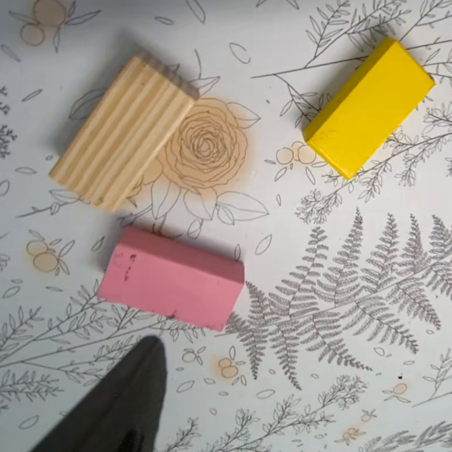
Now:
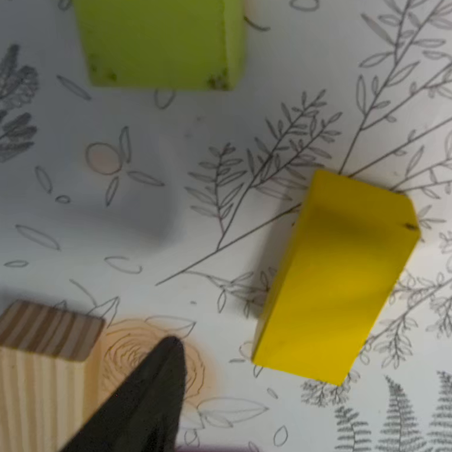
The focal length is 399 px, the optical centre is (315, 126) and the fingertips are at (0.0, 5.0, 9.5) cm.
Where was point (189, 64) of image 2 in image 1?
out of view
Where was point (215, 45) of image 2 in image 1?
out of view
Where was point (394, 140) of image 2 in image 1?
[428, 39]
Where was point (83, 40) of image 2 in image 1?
out of view
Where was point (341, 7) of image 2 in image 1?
out of view
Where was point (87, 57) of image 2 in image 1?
out of view
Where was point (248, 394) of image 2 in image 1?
[261, 195]
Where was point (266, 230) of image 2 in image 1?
[340, 66]
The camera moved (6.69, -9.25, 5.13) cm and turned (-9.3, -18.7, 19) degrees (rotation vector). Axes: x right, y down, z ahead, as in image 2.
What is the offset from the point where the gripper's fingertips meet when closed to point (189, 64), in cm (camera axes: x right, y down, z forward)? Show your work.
Match in image 1: out of view, so can't triangulate
Depth ≈ 7.7 cm
Right of the camera = (x - centre x) × depth / focal length = (189 - 315) × 7.7 / 399 = -2.4 cm
Down from the camera = (y - centre y) × depth / focal length = (64 - 126) × 7.7 / 399 = -1.2 cm
Offset = (right, down, depth) - fingertips = (-2.4, -1.2, 7.7) - (0.0, 5.0, 9.5) = (-2.4, -6.2, -1.8) cm
Would closing now pinch that exact spot? no
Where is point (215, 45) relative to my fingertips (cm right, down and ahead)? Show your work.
Match in image 1: out of view, so can't triangulate
Depth ≈ 7.6 cm
Right of the camera = (x - centre x) × depth / focal length = (215 - 315) × 7.6 / 399 = -1.9 cm
Down from the camera = (y - centre y) × depth / focal length = (45 - 126) × 7.6 / 399 = -1.5 cm
Offset = (right, down, depth) - fingertips = (-1.9, -1.5, 7.6) - (0.0, 5.0, 9.5) = (-1.9, -6.5, -1.9) cm
Would closing now pinch that exact spot? no
